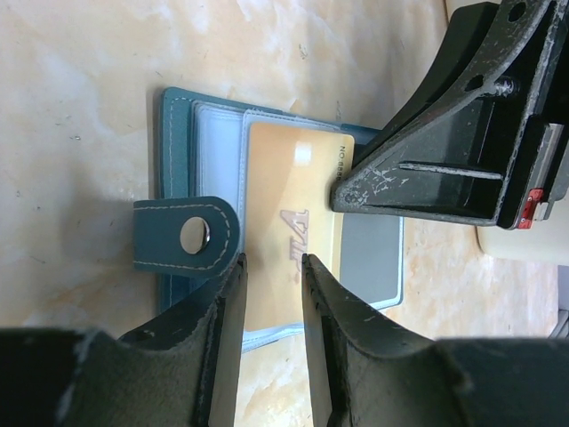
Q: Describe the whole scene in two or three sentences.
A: A teal holder with a snap strap lies open on a pale, mottled surface, with a tan-gold card on top of its lighter-coloured contents. Black gripper fingers reach in from the bottom edge, and another black, scuffed mechanical part comes in from the upper right and touches the card.
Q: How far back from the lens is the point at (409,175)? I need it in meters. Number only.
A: 0.181
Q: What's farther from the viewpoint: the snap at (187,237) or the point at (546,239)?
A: point at (546,239)
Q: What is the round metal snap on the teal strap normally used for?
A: Fastening the strap closed
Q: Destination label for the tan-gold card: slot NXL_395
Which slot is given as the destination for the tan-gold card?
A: The tan-gold card should go to slot NXL_395.
